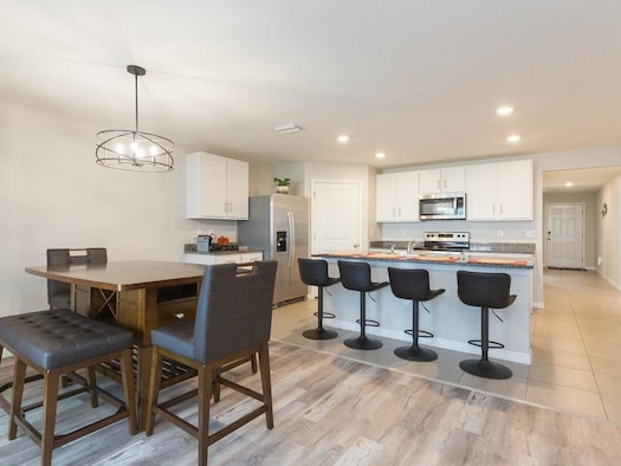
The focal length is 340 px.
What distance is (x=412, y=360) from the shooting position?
3.13 m

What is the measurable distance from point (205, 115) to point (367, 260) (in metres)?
2.31

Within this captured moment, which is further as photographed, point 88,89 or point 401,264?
point 401,264

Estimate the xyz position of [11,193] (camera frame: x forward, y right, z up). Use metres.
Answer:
(3.28, -2.85, 0.38)

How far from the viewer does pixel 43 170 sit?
3.49 m

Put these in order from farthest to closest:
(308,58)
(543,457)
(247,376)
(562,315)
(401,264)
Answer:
(562,315), (401,264), (247,376), (308,58), (543,457)

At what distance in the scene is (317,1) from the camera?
1.78m

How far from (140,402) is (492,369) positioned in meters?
2.67

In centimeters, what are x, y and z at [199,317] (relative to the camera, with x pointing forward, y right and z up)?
(172, -55, -42)

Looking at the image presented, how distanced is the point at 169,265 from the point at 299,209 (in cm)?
303

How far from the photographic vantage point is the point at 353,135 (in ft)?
14.0

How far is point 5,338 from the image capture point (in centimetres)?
199

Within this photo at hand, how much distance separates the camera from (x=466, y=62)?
2.39 m

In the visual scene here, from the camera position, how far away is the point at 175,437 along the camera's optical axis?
1999mm

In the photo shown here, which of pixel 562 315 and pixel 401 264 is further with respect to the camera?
pixel 562 315

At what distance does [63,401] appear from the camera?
2420mm

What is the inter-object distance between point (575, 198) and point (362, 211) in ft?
25.0

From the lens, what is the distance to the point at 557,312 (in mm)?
4908

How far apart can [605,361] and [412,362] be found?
5.75 ft

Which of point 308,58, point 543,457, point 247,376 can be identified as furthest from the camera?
point 247,376

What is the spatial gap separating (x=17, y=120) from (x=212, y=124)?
71.4 inches

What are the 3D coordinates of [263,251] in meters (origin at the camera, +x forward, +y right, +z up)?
(5.25, -0.72, -0.28)

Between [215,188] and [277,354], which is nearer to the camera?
[277,354]
